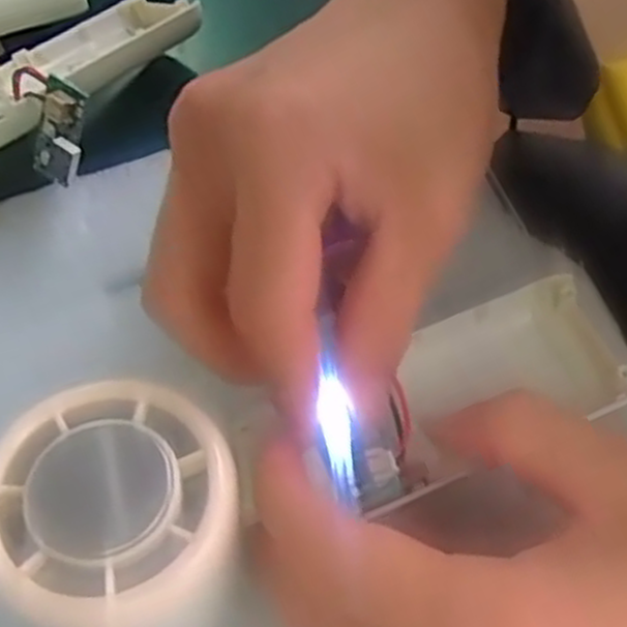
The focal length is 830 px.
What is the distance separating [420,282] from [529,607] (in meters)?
0.079

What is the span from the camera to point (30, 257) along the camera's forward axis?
0.936 feet

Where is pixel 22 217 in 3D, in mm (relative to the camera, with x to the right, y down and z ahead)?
(-100, -33, 291)

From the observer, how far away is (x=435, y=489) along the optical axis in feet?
0.680

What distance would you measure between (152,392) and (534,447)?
8.9 cm

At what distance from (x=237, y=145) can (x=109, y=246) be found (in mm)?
120

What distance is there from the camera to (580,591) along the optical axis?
0.507 feet

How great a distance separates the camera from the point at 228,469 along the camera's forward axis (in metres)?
0.185

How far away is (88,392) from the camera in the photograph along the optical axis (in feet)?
0.641

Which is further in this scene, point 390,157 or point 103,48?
point 103,48

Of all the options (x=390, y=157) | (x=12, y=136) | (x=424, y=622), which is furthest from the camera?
(x=12, y=136)

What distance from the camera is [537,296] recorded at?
0.237 meters

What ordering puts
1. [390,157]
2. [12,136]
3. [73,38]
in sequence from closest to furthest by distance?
1. [390,157]
2. [12,136]
3. [73,38]

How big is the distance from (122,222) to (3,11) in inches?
4.60

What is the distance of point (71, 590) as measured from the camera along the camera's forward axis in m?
0.173

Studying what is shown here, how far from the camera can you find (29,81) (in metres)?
0.274

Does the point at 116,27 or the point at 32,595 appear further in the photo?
the point at 116,27

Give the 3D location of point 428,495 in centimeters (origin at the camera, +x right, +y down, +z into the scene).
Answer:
(2.9, 4.6, 20.7)

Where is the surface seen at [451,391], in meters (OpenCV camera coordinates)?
(0.040, 0.023, 0.238)

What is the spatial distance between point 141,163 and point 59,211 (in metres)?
0.033

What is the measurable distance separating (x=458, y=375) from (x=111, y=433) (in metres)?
0.101

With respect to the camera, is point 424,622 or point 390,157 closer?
point 424,622

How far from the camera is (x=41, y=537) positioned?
17.8 centimetres
